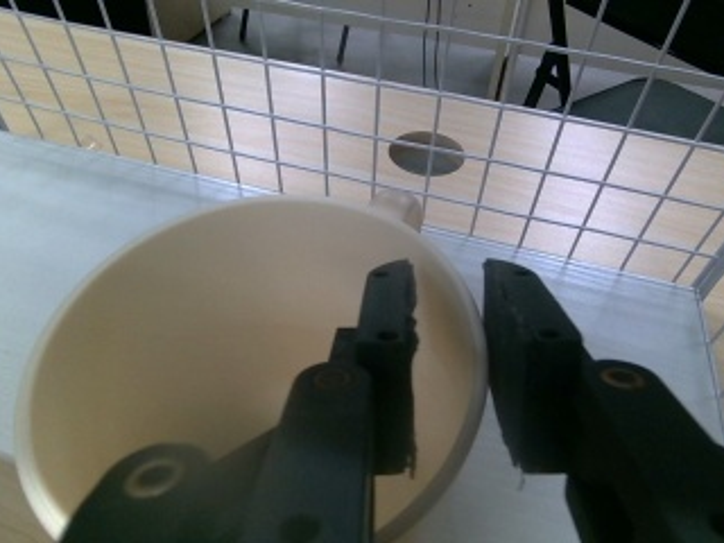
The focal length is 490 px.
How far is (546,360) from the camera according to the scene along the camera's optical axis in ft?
0.236

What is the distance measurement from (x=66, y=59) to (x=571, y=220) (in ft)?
1.286

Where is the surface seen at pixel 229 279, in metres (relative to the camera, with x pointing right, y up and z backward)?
(-0.039, -0.002, -0.150)

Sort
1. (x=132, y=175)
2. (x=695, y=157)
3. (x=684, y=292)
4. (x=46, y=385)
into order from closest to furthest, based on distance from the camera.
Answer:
(x=46, y=385) → (x=684, y=292) → (x=132, y=175) → (x=695, y=157)

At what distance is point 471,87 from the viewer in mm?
1580

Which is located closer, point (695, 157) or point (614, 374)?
point (614, 374)

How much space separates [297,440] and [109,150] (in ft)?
0.983

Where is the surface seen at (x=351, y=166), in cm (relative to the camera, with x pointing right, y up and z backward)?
(-0.5, 6.5, -30.6)

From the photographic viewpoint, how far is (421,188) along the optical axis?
296mm

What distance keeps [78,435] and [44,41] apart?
43.8 centimetres

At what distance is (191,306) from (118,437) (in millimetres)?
44

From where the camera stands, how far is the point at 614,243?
0.846 feet

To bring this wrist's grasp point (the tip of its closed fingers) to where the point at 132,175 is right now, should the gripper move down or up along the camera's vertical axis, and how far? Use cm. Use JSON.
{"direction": "up", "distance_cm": 5.8}

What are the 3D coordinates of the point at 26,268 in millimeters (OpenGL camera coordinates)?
(-148, 1, -230)

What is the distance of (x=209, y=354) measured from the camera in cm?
15.8

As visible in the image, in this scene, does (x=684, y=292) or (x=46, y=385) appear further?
(x=684, y=292)

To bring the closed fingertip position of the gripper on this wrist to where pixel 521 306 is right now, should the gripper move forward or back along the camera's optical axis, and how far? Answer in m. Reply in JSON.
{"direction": "back", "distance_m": 0.029}

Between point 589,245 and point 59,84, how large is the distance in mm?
376

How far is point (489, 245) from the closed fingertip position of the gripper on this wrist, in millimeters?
139

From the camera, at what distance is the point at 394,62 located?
1717mm

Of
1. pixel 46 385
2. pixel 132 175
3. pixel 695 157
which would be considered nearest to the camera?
pixel 46 385

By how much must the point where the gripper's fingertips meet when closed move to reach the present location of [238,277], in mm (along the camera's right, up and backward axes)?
(-55, 5, -41)

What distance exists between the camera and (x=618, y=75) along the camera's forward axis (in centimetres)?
144.8

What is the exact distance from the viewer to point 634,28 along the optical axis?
2.181ft

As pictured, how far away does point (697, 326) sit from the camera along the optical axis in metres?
0.208

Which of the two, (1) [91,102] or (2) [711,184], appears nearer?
(2) [711,184]
